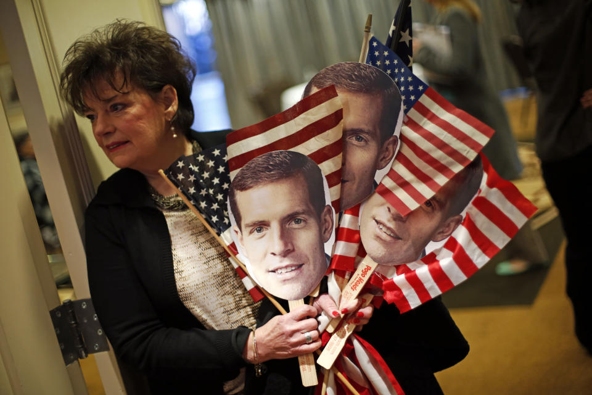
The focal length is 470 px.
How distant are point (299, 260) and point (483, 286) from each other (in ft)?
6.43

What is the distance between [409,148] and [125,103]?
0.67 m

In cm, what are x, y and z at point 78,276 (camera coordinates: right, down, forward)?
(-56, 20, 122)

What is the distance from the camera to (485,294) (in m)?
2.54

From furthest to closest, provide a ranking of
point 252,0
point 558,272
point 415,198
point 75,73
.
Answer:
point 252,0 → point 558,272 → point 75,73 → point 415,198

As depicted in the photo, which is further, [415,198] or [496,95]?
[496,95]

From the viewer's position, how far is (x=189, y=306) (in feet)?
3.76

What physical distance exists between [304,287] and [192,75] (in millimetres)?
689

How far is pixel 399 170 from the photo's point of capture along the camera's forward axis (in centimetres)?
102

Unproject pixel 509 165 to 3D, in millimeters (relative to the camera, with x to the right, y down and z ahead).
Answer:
(1266, -192, 2822)

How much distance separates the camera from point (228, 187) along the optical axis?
110cm

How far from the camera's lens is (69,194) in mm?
1196

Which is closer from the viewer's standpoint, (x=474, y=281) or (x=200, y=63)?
(x=474, y=281)

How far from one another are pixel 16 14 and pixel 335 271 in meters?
0.94

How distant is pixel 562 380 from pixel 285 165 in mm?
1403

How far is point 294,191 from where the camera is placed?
1.02 meters

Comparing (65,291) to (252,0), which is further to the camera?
(252,0)

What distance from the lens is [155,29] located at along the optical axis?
1.23 meters

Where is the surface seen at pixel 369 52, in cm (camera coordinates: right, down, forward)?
(16, -31, 102)

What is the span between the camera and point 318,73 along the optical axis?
1.02 metres

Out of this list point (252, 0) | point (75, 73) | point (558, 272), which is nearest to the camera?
point (75, 73)

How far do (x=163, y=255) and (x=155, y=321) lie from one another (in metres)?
0.16

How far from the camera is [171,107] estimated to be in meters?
1.21
